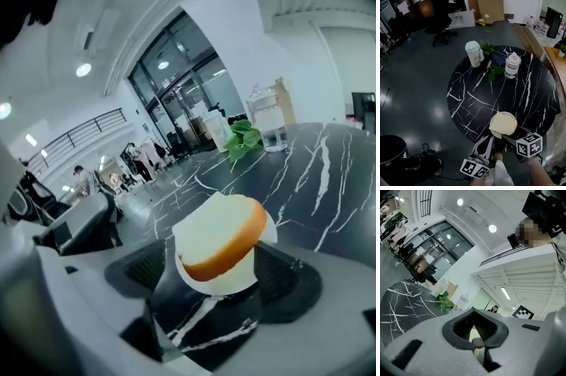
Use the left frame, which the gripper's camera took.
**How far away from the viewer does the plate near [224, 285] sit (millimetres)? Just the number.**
95

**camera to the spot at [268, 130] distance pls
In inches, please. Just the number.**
9.2

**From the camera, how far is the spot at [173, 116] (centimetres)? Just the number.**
357.5

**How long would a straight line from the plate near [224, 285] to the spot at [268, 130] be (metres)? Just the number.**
0.352

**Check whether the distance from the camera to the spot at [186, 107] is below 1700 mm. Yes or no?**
no

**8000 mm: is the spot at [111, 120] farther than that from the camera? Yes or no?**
no

